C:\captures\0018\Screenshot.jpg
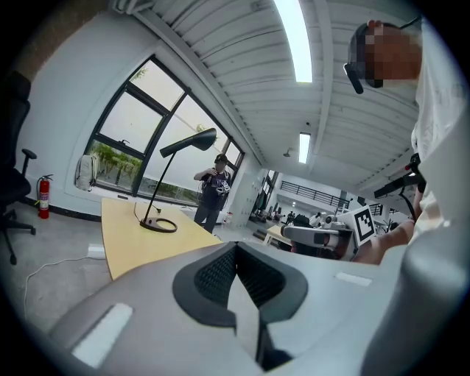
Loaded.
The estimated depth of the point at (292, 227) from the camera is 0.6 feet.
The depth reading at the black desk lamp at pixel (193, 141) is 1.7 feet.
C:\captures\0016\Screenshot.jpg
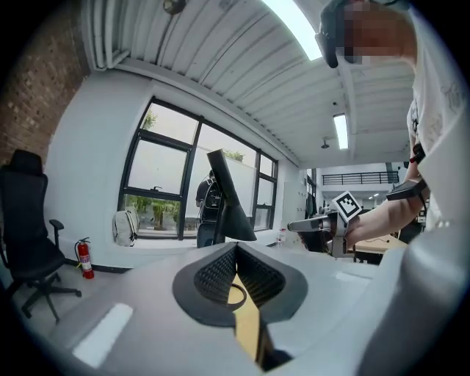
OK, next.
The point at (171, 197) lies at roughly 5.0 feet from the camera.
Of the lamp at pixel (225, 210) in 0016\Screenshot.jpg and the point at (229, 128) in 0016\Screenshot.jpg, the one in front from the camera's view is the lamp at pixel (225, 210) in 0016\Screenshot.jpg.
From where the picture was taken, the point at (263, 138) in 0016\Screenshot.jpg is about 8.4 feet away.
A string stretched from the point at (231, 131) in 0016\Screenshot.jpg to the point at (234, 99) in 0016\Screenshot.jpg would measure 2.2 feet.
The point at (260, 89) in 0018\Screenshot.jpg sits 5.1 feet from the camera.
